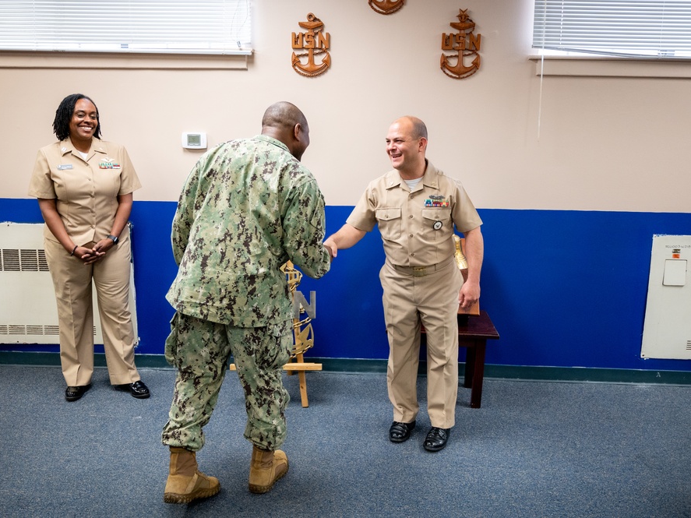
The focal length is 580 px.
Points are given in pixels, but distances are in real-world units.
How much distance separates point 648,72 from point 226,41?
7.82 ft

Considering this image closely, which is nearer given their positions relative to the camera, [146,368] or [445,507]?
[445,507]

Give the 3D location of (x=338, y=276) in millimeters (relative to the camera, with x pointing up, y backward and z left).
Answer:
(-108, -3520, 42)

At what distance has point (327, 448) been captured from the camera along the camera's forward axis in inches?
106

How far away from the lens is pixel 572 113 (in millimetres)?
3303

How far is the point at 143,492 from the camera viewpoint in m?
2.31

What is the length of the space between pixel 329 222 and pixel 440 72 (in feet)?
3.50

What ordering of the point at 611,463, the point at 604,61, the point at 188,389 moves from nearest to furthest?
the point at 188,389
the point at 611,463
the point at 604,61

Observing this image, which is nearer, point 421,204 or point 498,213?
point 421,204

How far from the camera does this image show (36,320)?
3.60 meters

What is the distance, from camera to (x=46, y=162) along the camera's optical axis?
3027 millimetres

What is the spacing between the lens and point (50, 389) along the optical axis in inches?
130

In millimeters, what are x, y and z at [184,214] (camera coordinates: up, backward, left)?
(163, -2139, 591)

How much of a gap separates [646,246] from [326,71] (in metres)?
2.12

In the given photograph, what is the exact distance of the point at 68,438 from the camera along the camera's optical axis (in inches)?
108

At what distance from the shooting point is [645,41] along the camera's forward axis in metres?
3.22

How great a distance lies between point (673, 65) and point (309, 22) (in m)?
2.04

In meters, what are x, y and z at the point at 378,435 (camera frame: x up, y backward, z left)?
(-0.85, -2.82, -0.16)

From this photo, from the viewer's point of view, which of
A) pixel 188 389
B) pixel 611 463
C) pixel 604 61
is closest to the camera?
pixel 188 389

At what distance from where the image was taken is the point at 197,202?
2.08m

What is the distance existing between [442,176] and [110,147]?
182 centimetres

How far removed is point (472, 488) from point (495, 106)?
2.07 meters
